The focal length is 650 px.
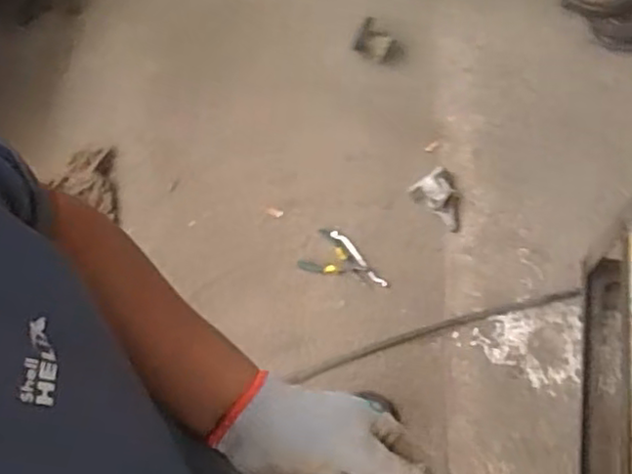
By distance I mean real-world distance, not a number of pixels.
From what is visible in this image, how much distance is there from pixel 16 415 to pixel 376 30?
5.189 feet

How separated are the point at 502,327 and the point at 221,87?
1.06 metres

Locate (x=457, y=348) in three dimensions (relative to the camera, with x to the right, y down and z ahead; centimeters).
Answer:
(32.1, 25.0, 145.0)

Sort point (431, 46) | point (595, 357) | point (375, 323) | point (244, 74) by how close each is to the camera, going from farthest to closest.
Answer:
point (244, 74), point (431, 46), point (375, 323), point (595, 357)

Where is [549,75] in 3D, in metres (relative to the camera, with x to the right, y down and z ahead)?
(0.601, -0.418, 1.584)

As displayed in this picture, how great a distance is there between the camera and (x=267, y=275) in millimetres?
1631

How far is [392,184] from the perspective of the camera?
5.259 ft

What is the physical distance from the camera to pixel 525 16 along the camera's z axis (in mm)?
1602

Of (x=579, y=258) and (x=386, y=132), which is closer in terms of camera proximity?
(x=579, y=258)

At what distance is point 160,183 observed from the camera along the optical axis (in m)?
1.76

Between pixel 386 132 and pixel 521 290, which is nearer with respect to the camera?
pixel 521 290

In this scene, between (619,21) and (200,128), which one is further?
(200,128)

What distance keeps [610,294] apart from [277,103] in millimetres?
1038

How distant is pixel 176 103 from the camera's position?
1.89 m

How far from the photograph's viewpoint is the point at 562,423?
52.23 inches

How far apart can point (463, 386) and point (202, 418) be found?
1.04 meters

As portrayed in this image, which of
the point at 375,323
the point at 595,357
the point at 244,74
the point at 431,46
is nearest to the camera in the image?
the point at 595,357

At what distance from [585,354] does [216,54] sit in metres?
1.34

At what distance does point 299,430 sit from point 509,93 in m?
1.36

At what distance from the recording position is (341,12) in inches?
73.85

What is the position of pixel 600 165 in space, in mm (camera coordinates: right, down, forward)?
(696, -174, 1496)

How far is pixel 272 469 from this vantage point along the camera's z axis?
1.532ft

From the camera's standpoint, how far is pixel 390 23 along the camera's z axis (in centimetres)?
179.5
